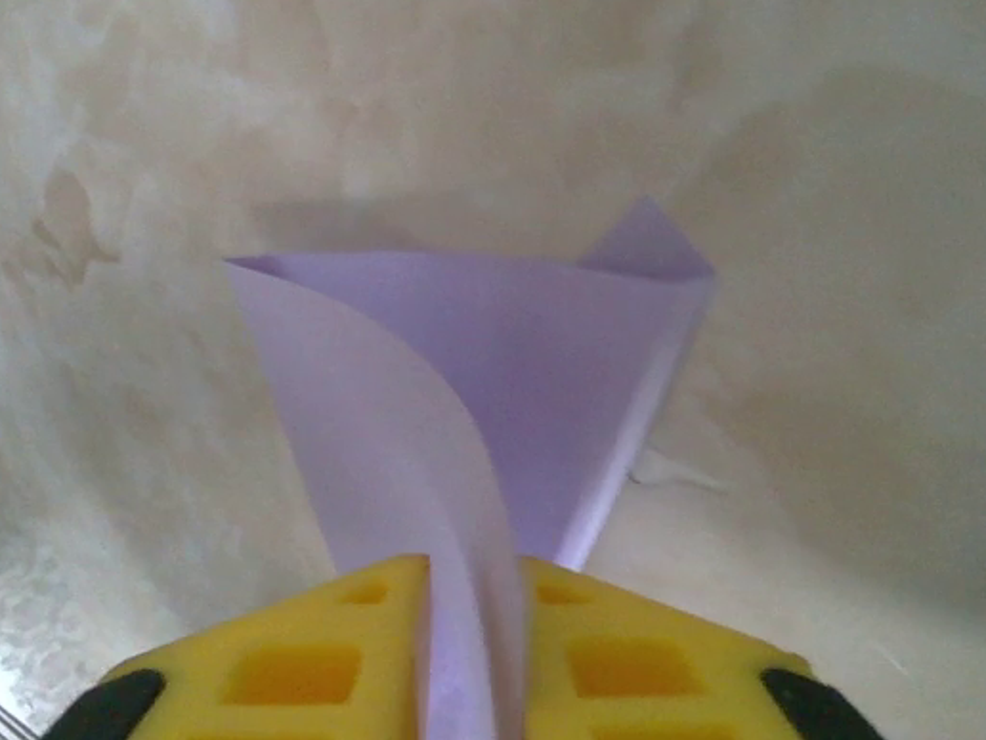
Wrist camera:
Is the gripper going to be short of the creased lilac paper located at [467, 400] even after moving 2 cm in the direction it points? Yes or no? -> yes
